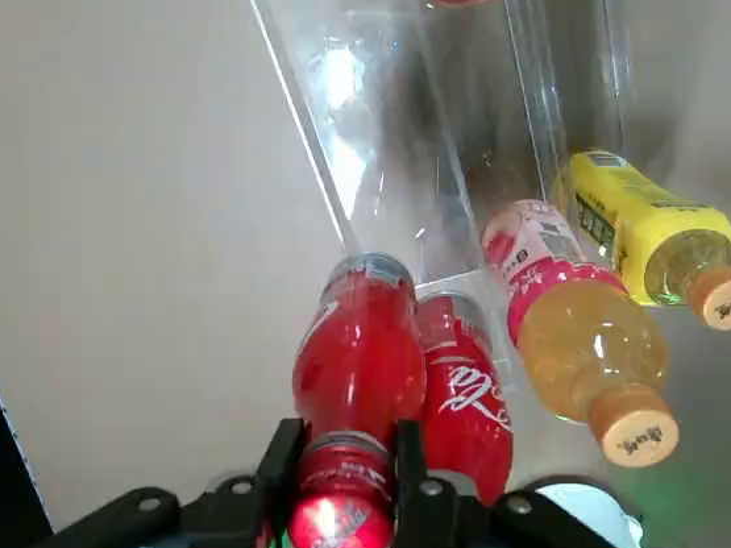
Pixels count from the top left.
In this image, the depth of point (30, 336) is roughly 56.1 centimetres.
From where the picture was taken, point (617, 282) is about 25.7 centimetres away.
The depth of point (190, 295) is 52.5 centimetres.
